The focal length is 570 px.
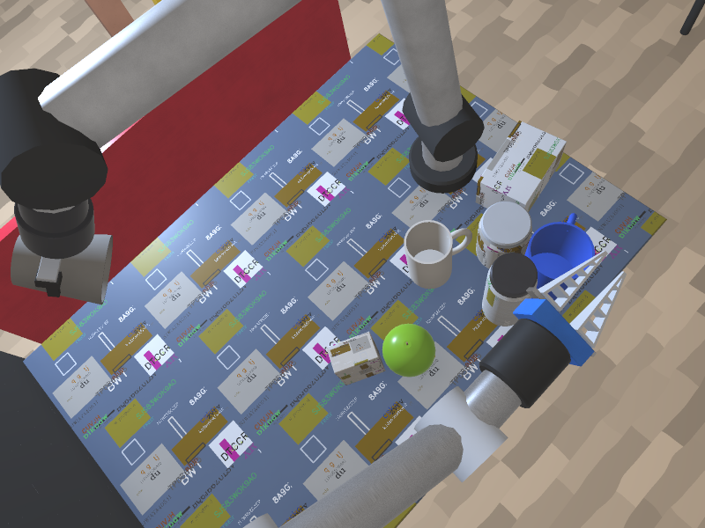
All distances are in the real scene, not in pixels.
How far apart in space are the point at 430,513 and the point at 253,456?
773 millimetres

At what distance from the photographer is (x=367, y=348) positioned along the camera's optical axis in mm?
758

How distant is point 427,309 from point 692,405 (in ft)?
3.183

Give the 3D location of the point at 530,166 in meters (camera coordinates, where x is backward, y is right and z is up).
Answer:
(-0.849, 0.268, 0.146)

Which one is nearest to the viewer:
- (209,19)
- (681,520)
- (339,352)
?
(209,19)

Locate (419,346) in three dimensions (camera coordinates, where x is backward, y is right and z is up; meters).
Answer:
(-0.778, 0.092, -0.113)

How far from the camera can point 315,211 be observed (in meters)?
0.958

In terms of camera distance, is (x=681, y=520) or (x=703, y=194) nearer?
(x=681, y=520)

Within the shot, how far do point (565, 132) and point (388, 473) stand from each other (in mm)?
1504

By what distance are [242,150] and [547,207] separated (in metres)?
0.643

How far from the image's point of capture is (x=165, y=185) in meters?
1.102

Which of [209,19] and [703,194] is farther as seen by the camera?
[703,194]

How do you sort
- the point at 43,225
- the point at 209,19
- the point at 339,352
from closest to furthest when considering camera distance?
the point at 209,19 < the point at 43,225 < the point at 339,352

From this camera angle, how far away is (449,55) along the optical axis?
677 mm

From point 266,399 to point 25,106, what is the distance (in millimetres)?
527

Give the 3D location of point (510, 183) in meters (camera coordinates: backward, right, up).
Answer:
(-0.844, 0.236, 0.120)

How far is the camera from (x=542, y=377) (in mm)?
604

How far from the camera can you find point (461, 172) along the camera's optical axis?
0.904 meters

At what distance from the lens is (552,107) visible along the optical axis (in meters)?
1.800

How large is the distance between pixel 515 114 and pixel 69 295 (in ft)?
4.950

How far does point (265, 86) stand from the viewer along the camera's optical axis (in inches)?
44.57

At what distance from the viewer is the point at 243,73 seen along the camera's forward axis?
106.5 cm
